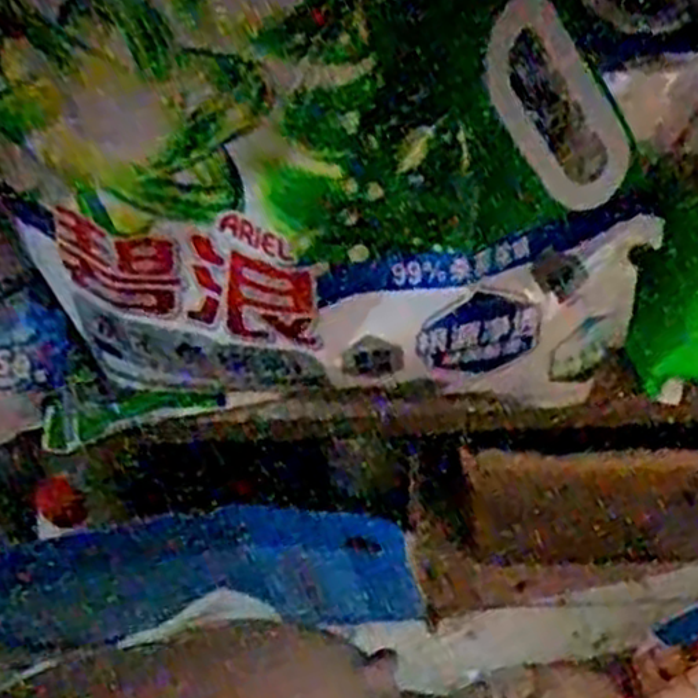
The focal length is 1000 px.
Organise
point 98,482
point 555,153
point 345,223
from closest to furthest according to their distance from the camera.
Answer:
point 345,223 → point 555,153 → point 98,482

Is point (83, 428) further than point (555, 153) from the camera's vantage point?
Yes

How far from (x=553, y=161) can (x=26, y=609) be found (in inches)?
16.37

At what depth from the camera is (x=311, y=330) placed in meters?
0.430

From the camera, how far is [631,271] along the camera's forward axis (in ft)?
1.510

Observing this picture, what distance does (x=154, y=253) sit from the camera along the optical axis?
17.47 inches

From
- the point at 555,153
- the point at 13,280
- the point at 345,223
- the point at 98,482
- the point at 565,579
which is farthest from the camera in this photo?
the point at 565,579

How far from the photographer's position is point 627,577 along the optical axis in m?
0.749

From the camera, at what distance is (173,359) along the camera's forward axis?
47.3 cm

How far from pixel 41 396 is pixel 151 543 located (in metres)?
0.129

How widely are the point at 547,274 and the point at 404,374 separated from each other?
0.078m

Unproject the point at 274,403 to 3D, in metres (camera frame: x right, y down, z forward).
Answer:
(-0.039, 0.029, 0.533)

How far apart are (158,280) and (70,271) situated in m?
0.050

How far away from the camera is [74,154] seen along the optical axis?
1.370ft

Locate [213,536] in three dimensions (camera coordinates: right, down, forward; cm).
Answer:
(-8.1, 11.3, 60.8)

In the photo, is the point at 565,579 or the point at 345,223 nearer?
the point at 345,223

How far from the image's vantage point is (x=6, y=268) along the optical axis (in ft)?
1.627

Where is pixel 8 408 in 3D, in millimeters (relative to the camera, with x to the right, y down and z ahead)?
(-172, 31, 532)

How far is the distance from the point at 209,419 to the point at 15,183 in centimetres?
15.7

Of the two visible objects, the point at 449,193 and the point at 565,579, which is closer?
the point at 449,193

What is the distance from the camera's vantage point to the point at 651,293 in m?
0.495

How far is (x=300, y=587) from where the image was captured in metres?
0.633

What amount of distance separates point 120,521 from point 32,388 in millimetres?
112
